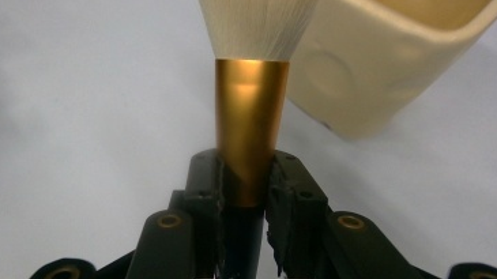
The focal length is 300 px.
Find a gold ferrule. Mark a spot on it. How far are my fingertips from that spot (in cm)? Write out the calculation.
Where the fingertips would meet: pixel (236, 179), depth ~ 11.2 cm
Gold ferrule: pixel (251, 79), depth ~ 7.2 cm
Forward = object depth - fingertip depth = 7.2 - 11.2 = -4.0 cm
Right of the fingertips ~ 0.0 cm
Down from the fingertips ~ -2.6 cm
Distance = sqrt(forward**2 + right**2 + down**2) = sqrt((-4.0)**2 + 0.0**2 + (-2.6)**2) = 4.8 cm
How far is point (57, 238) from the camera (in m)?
0.217
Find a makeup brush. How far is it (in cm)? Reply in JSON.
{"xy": [256, 26], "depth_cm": 6.6}
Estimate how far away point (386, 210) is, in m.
0.195
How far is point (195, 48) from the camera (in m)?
0.252
